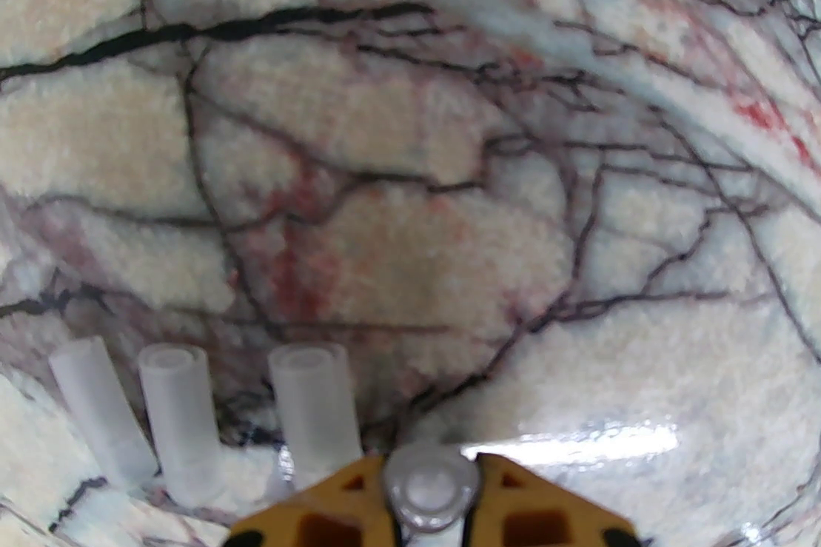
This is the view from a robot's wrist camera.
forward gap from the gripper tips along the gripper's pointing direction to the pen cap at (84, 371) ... 0.006 m
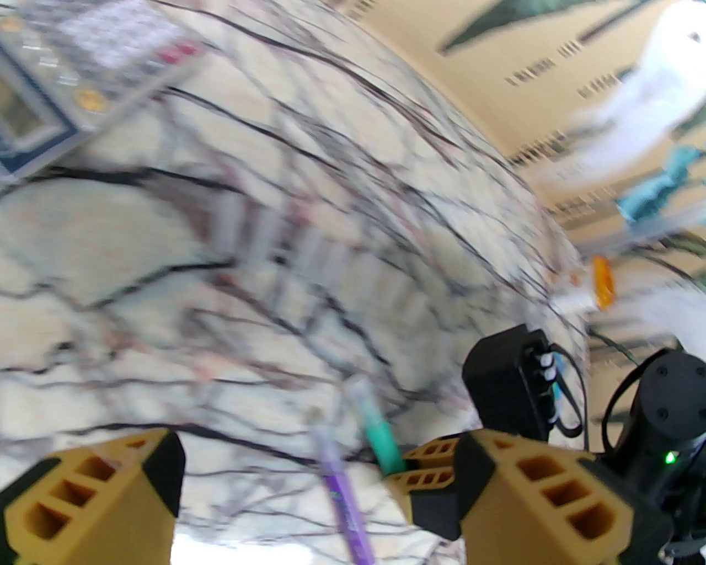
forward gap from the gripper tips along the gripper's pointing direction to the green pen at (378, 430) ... 0.091 m
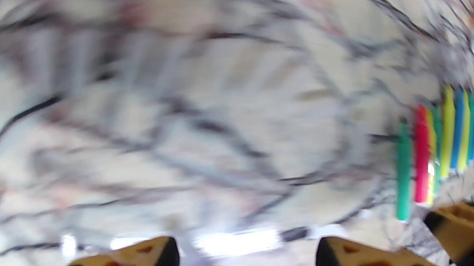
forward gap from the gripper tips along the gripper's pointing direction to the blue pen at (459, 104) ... 0.206 m
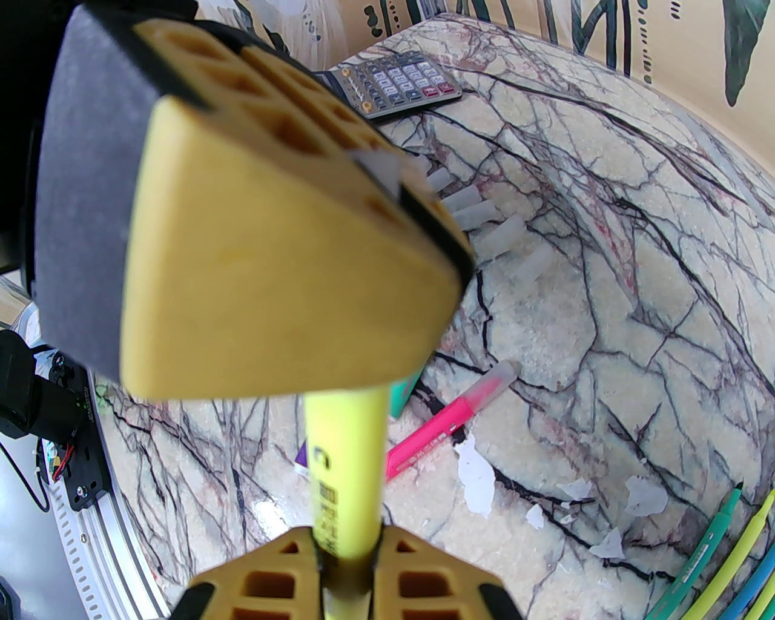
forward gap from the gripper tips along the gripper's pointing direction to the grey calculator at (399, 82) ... 0.412 m
